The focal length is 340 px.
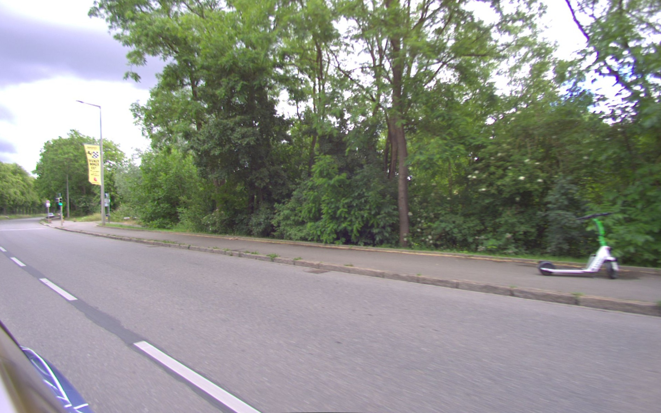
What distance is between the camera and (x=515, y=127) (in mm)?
10192

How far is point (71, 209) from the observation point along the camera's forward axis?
78.5m

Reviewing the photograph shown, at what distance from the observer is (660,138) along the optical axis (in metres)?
9.00

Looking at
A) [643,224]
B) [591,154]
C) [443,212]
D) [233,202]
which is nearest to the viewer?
[643,224]

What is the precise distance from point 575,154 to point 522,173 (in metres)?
1.50

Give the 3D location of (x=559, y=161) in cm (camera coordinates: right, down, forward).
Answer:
(643, -118, 944)

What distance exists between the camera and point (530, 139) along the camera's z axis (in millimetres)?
9678

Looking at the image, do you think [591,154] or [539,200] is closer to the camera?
[591,154]

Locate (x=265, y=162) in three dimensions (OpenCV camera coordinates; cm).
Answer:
(-253, -176, 1446)

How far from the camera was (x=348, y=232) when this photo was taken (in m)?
12.4

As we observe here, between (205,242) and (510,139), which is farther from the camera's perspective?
(205,242)

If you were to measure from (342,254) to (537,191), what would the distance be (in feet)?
19.0

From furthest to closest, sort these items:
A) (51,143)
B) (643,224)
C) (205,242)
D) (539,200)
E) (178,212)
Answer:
1. (51,143)
2. (178,212)
3. (205,242)
4. (539,200)
5. (643,224)

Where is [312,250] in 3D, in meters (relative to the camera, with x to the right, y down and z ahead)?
(-0.42, 1.45, 11.48)

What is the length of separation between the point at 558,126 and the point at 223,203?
14883mm

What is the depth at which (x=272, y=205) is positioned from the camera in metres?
16.1

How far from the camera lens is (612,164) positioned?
7.78m

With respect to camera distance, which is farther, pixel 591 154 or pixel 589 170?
pixel 591 154

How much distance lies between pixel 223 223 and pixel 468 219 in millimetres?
13340

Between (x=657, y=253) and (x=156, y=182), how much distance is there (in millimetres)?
25981

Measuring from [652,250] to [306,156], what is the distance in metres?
16.1

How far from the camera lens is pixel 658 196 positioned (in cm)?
836

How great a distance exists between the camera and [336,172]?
39.4 feet
